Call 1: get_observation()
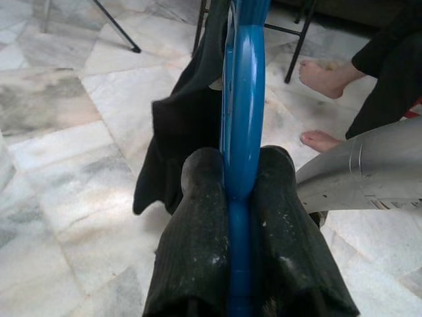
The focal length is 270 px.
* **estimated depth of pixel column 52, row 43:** 115.5 centimetres
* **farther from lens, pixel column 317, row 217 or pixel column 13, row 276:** pixel column 13, row 276
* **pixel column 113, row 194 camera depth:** 84.1 centimetres
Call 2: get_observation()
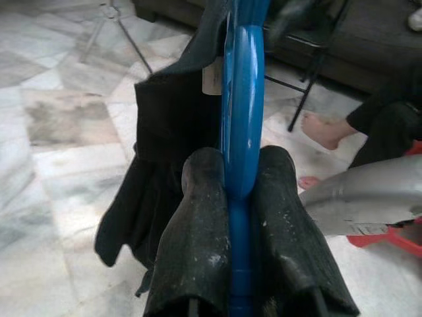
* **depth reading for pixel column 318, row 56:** 110.1 centimetres
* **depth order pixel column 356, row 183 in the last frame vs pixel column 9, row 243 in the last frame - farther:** pixel column 9, row 243 in the last frame
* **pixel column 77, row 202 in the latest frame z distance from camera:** 89.5 centimetres
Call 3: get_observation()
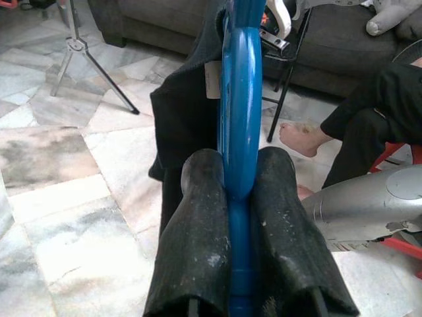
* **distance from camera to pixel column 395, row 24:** 125.5 centimetres
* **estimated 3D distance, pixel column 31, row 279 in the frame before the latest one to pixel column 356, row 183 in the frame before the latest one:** 86.8 centimetres
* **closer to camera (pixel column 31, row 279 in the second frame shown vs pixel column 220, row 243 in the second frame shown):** pixel column 220, row 243 in the second frame shown
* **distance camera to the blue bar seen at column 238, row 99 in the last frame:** 6.9 centimetres
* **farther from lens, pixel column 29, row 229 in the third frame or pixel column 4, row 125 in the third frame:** pixel column 4, row 125 in the third frame
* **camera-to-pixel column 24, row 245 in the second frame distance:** 79.2 centimetres
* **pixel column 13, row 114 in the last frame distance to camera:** 121.8 centimetres
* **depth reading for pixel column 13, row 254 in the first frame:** 73.4 centimetres
